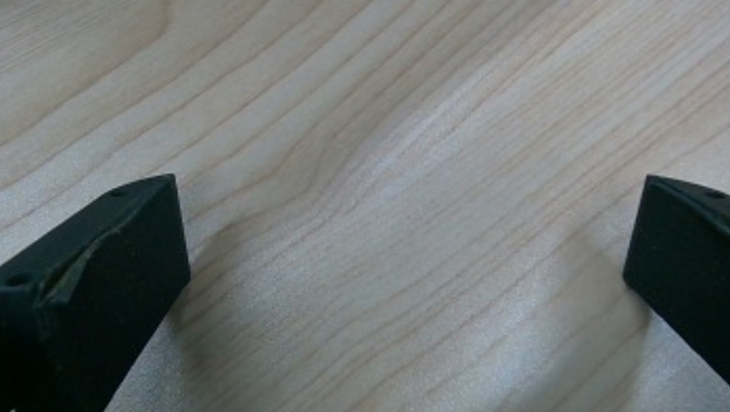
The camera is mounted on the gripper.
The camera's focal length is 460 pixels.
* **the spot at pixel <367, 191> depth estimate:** 11 cm
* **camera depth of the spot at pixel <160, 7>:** 14 cm
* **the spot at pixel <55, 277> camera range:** 6 cm
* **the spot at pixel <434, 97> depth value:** 13 cm
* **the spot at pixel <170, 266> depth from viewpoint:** 8 cm
